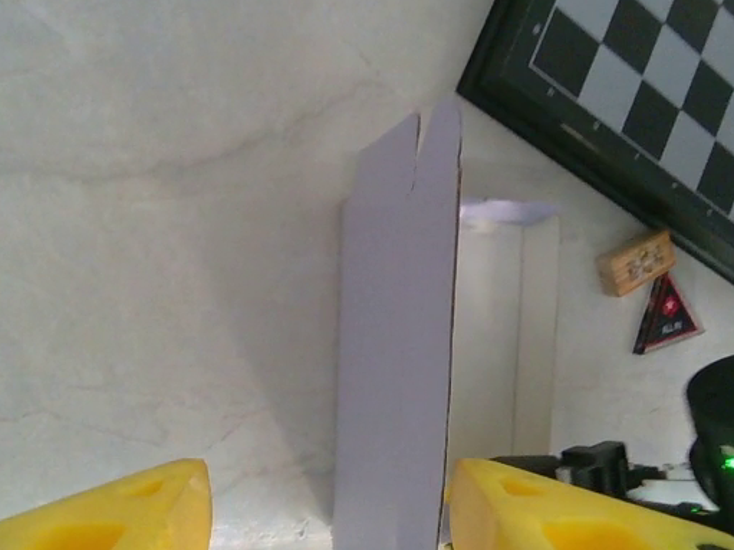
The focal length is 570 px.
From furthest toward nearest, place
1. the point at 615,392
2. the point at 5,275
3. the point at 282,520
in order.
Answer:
the point at 615,392, the point at 282,520, the point at 5,275

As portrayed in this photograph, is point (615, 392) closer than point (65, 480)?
No

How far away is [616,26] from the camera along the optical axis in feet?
1.170

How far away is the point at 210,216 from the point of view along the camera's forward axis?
0.298m

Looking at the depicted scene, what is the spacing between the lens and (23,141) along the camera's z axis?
25.7cm

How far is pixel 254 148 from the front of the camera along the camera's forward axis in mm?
306

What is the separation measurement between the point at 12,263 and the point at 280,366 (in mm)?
148

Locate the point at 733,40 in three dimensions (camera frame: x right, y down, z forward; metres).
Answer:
(0.250, -0.161, 0.402)

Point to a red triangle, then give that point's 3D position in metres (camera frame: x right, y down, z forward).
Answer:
(665, 319), at (0.226, 0.034, 0.442)

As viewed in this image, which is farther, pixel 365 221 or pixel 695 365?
pixel 695 365

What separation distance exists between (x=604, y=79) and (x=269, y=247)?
229 millimetres

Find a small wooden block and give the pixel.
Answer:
(637,264)

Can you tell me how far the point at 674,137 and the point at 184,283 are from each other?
1.074ft

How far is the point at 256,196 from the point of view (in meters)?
0.308

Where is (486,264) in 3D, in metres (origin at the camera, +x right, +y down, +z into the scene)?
(0.078, -0.007, 0.377)

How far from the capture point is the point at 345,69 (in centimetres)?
32.5

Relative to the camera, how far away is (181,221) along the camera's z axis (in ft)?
0.957

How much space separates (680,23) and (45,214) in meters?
0.401

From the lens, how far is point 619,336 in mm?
434
